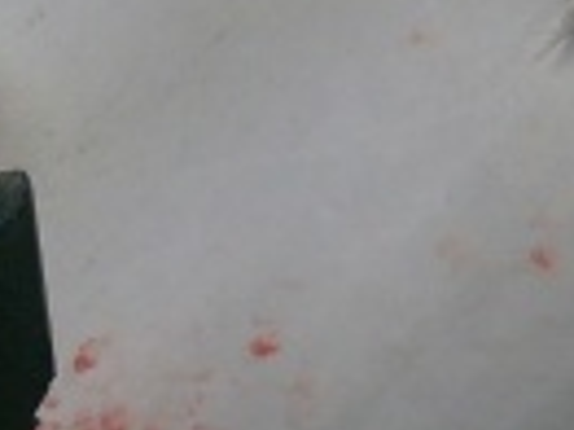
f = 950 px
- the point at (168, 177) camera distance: 17.9 cm
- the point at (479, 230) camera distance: 15.0 cm
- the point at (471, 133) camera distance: 16.1 cm
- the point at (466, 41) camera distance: 17.2 cm
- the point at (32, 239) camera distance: 10.8 cm
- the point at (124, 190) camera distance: 18.1 cm
